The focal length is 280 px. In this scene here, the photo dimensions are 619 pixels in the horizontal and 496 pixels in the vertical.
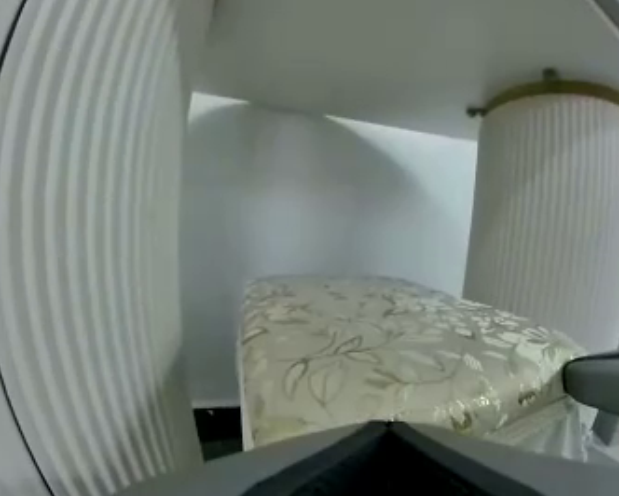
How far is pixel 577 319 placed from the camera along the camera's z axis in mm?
244

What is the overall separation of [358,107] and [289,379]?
51.4 cm

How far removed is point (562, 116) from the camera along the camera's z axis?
251mm

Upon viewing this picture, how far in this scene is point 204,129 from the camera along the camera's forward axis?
546 mm

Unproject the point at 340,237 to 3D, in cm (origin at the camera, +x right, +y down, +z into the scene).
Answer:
(6.6, -2.3, 61.7)

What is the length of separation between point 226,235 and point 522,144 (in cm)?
53.1

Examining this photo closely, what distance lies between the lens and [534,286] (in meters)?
0.284

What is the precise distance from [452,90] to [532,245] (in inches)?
10.52

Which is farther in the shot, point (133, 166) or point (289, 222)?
point (289, 222)

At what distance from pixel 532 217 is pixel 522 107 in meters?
0.158

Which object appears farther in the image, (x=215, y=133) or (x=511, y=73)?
(x=215, y=133)

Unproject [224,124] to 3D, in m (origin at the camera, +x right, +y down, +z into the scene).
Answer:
(-0.172, -0.243, 0.553)

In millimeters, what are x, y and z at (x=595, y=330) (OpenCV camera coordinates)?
(369, 102, 234)

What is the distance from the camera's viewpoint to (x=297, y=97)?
0.508 metres

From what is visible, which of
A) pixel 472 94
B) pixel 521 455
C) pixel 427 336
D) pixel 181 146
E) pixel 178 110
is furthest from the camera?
pixel 472 94

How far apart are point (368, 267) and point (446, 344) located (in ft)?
1.635

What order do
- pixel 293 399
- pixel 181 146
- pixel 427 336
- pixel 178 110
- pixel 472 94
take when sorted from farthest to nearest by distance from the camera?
pixel 472 94 > pixel 181 146 > pixel 178 110 > pixel 427 336 > pixel 293 399

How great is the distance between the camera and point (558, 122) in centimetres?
25.5

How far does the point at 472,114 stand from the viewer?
415 millimetres

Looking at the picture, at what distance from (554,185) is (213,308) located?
62.2 cm

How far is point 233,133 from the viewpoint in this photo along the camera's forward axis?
1.829 feet

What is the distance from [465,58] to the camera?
0.289m
